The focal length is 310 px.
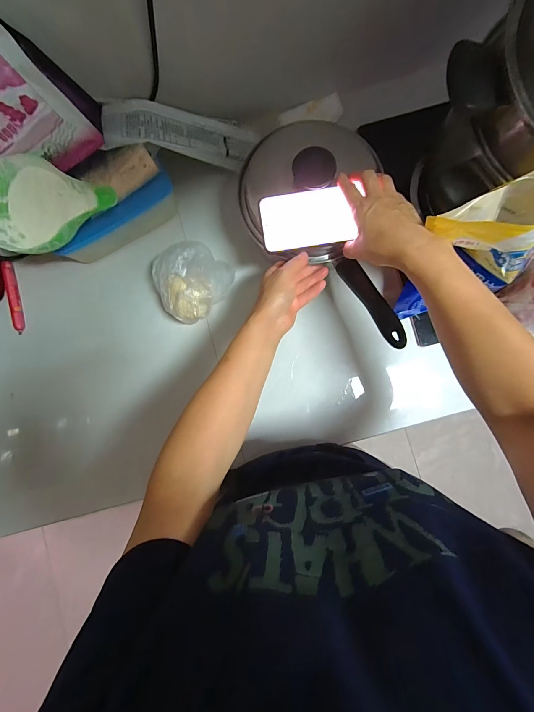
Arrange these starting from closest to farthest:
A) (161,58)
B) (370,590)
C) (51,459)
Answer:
1. (370,590)
2. (161,58)
3. (51,459)

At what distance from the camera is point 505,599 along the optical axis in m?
0.159

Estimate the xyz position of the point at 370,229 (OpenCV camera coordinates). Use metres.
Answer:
(0.117, -0.144, 0.350)

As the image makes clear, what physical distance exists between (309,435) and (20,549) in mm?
1514

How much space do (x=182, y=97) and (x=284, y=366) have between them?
47.1 cm

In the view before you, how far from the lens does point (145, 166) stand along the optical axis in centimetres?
45.1

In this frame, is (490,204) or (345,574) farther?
(490,204)

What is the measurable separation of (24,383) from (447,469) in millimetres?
1459

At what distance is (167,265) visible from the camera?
47.3 cm

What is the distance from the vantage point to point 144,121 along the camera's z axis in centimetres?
44.7

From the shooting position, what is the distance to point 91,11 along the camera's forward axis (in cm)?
38.2

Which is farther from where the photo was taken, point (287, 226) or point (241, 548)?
point (287, 226)

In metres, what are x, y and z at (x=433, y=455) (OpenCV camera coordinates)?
(0.714, 0.427, 1.326)

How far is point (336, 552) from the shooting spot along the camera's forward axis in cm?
21.3

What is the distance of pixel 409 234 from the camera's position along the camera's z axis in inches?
12.88

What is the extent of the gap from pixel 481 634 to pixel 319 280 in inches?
15.03

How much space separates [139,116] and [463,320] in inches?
20.02

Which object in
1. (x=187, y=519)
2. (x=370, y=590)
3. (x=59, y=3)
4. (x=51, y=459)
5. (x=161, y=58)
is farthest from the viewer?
(x=51, y=459)

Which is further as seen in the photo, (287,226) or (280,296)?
(287,226)

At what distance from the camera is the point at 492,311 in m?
0.288

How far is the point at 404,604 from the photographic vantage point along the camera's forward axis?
0.166m

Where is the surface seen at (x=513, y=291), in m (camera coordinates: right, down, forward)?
(0.366, -0.096, 0.459)

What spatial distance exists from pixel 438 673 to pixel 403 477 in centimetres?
14.2
